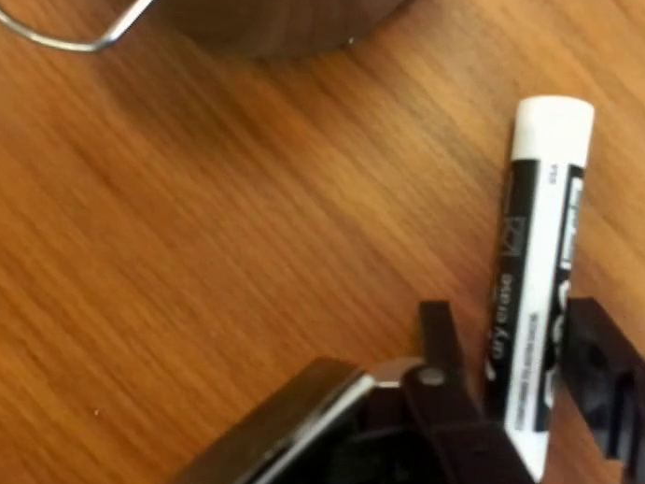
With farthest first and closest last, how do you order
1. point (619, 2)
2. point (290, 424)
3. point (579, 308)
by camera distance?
point (619, 2)
point (579, 308)
point (290, 424)

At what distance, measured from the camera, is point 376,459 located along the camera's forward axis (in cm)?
12.0

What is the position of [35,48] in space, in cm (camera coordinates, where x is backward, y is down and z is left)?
(-19.9, -5.2, 7.7)

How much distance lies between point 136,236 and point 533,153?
0.107 m

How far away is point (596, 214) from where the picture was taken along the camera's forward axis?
0.175 meters

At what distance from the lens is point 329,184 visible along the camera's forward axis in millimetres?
186

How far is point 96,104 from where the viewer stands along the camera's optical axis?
0.195m

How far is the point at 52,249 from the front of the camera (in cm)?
19.4

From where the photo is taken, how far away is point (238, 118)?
19.0 centimetres

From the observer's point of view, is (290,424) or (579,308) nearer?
(290,424)

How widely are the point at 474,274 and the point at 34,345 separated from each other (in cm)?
12.0

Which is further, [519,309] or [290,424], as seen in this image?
[519,309]

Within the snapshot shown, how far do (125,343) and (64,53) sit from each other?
0.264ft

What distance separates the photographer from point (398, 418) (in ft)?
0.404

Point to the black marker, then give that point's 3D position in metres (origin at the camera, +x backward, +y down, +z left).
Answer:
(548,201), at (-0.163, -0.010, -0.055)

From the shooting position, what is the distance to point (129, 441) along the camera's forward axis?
188 millimetres

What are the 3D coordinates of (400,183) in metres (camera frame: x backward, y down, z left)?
(-0.183, -0.016, -0.021)

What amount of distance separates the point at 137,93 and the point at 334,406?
11.5 centimetres
